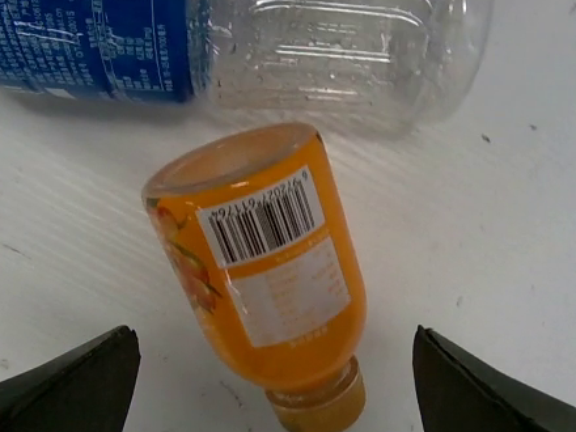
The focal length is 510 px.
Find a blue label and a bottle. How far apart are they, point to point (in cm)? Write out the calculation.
Blue label: at (64, 28), depth ≈ 14.8 cm
Bottle: at (248, 217), depth ≈ 15.1 cm
Offset in the image plane ≈ 7.7 cm
Depth offset = 15.1 − 14.8 = 0.3 cm
Distance = √(offset in the image plane² + depth offset²) = √(7.7² + 0.3²) = 7.7 cm
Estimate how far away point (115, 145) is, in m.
0.210
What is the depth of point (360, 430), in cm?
24.8
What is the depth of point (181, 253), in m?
0.158
